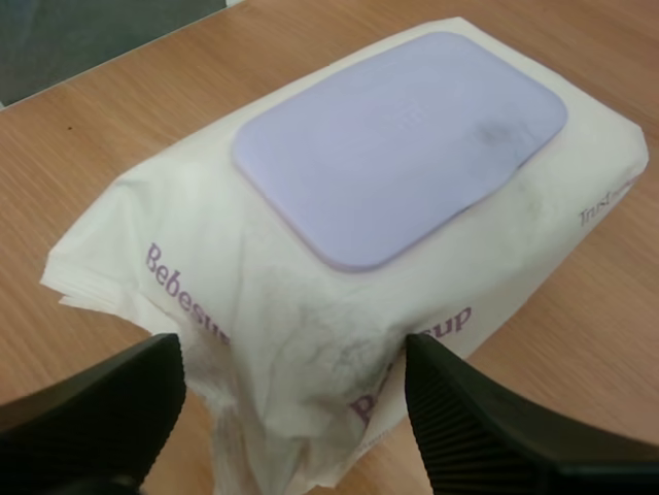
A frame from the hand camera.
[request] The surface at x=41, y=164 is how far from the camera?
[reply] 8.5 inches
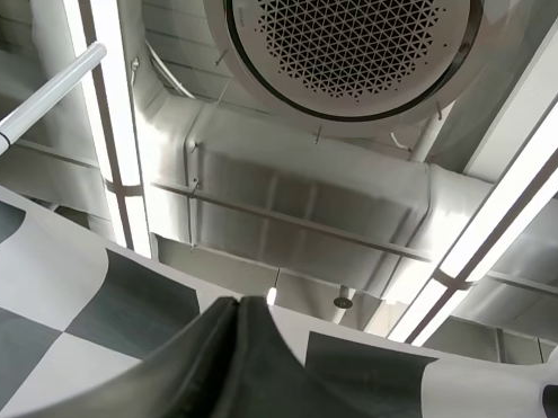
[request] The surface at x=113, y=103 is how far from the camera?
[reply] 72.2 inches
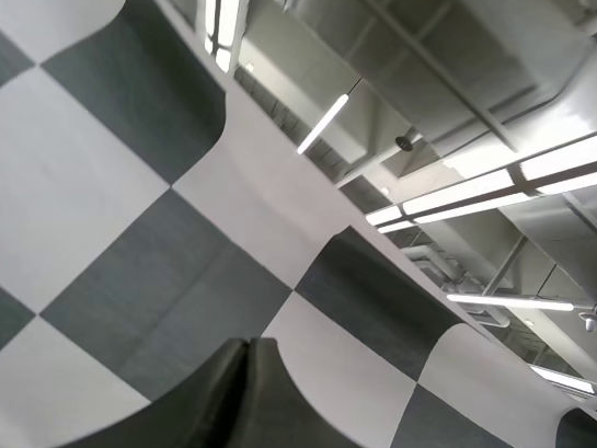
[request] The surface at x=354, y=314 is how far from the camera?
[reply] 16.4 inches
